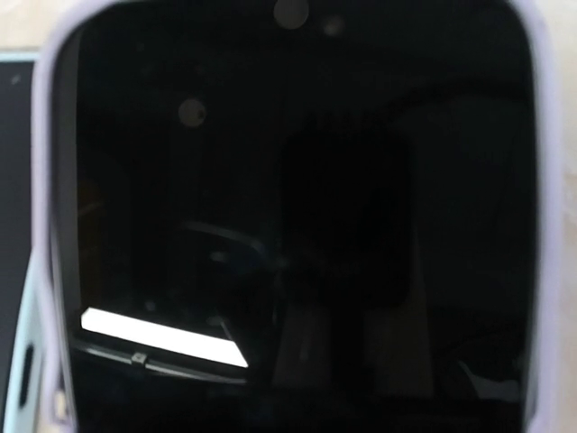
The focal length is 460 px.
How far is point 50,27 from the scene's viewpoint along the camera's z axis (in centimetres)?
15.1
